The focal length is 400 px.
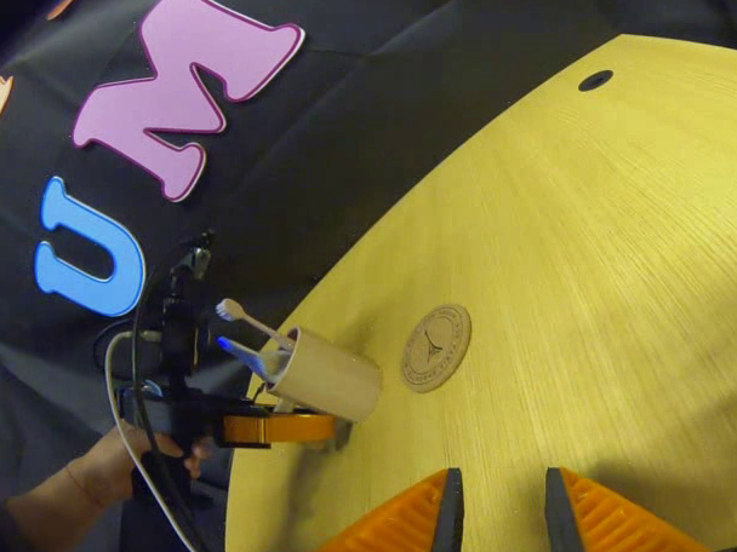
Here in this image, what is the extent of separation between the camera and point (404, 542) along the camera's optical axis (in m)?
0.086

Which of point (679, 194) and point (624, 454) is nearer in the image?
point (624, 454)

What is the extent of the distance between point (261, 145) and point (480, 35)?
36.9 cm

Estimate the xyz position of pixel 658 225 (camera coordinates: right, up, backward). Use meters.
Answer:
(0.182, 0.042, -0.199)

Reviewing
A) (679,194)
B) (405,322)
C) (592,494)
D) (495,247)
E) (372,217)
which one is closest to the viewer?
(592,494)

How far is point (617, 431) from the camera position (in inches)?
6.01

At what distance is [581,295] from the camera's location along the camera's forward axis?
0.751ft

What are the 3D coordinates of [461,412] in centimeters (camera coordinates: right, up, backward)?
(6.4, -11.4, -26.5)

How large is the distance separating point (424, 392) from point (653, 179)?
0.269m

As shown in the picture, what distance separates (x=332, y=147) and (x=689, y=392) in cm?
57.5

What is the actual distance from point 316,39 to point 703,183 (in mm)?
505

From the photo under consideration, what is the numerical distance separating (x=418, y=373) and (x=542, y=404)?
0.466 ft

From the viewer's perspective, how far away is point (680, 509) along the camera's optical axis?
0.322 feet

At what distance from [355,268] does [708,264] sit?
0.529m

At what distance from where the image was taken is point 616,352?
0.593 feet

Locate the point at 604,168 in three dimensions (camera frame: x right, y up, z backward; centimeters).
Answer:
(19.4, 11.1, -27.9)

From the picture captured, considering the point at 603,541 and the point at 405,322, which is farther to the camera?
the point at 405,322

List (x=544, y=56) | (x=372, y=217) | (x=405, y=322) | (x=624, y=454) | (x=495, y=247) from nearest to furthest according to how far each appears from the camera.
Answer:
(x=624, y=454), (x=495, y=247), (x=405, y=322), (x=544, y=56), (x=372, y=217)

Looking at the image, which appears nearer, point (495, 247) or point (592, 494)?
point (592, 494)

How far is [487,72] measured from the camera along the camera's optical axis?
0.500 m

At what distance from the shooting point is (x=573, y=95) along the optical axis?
40.5cm

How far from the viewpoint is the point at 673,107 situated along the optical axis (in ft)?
0.787

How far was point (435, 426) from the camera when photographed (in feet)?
0.911
